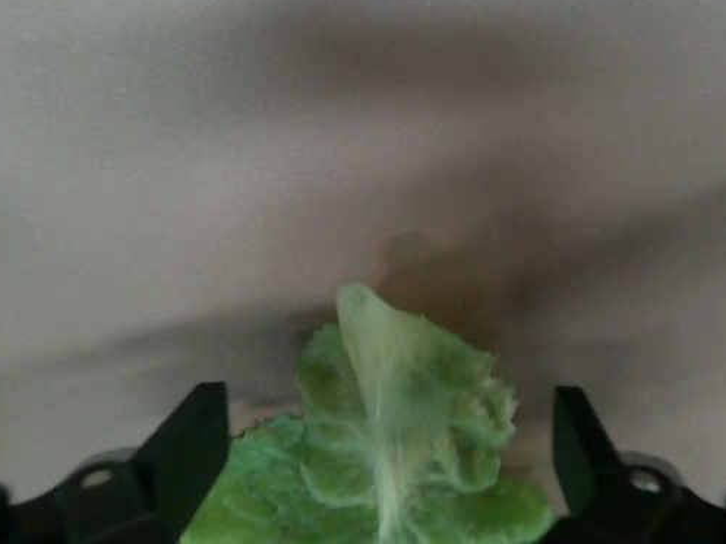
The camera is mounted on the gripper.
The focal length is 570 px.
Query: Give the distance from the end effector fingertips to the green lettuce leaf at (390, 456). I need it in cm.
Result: 1.7cm
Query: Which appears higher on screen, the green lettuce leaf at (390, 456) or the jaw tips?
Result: the jaw tips
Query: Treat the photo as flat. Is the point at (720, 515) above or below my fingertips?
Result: below
